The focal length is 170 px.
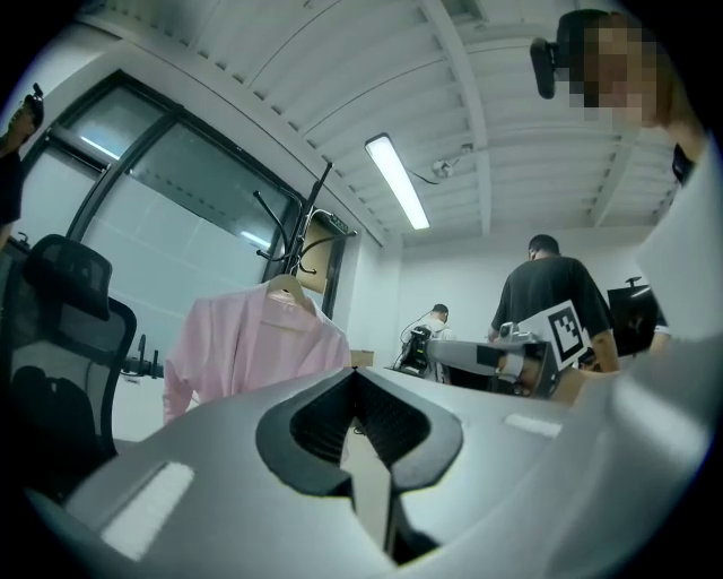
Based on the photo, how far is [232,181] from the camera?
1.289m

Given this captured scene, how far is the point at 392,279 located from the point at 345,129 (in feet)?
6.617

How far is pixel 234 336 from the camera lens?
35.2 cm

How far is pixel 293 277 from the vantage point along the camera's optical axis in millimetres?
472

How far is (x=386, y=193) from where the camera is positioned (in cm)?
205.5

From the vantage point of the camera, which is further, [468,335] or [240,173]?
[468,335]

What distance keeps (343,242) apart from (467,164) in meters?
1.875

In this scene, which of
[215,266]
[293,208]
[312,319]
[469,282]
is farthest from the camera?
[469,282]

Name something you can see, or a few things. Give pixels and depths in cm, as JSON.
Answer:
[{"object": "robe", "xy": [254, 339], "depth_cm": 37.9}]

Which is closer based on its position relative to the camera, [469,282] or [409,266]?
[469,282]

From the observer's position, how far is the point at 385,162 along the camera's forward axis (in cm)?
118.0

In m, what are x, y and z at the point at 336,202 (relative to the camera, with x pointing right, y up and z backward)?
(-0.282, 1.044, -2.014)

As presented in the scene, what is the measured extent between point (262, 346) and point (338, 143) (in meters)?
1.949

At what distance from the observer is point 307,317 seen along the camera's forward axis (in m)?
0.470

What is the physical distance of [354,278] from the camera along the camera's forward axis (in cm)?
220.1

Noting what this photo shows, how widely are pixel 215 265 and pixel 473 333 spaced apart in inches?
112.29

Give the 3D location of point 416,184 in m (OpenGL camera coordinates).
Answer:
(0.700, 1.229, -1.841)

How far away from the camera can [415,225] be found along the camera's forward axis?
6.204ft
